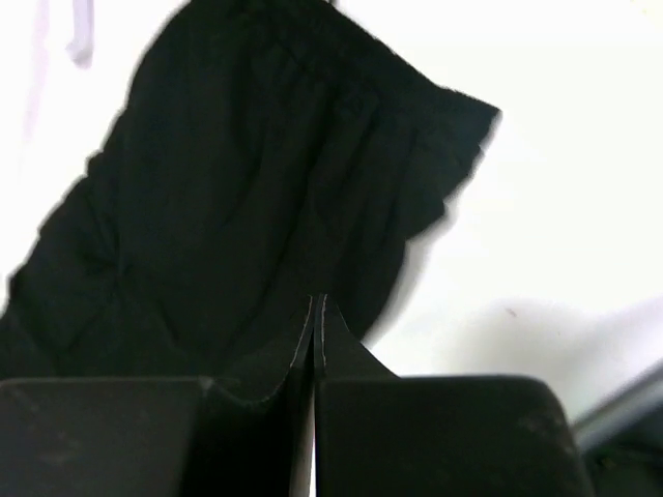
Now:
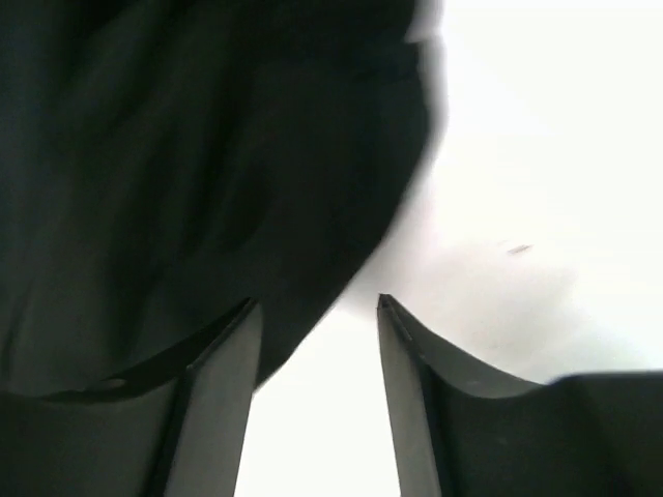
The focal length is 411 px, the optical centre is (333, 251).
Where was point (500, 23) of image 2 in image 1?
[518, 195]
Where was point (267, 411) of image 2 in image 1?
hidden
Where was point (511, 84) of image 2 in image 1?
[521, 222]
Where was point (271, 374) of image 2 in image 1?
hidden
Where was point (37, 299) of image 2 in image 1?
[201, 310]
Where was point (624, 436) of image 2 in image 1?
on the gripper
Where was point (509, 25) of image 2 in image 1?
[521, 196]
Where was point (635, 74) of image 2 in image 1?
[577, 225]
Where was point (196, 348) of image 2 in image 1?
on the gripper
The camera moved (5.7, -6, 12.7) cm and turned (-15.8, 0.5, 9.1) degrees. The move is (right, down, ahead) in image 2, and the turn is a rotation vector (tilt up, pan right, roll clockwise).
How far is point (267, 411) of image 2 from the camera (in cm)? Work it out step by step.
In image 1: hidden, so can't triangulate
Estimated depth: about 27.5 cm
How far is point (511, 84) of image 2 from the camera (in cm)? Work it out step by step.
In image 1: (521, 222)
Lens distortion: small
Without the rotation = (521, 222) rotated by (15.8, -0.5, -9.1) degrees = (513, 71)
Disparity in y = 71 - 84 = -13 px
Pixels from centre = 71 - 251 = -180 px
Depth = (focal length * move down - pixels from centre * move ahead) / disparity = (411 * (-6) - (-180) * 12.7) / (-13) = (-2466 - (-2286)) / (-13) = -180 / (-13) = 13.8 cm
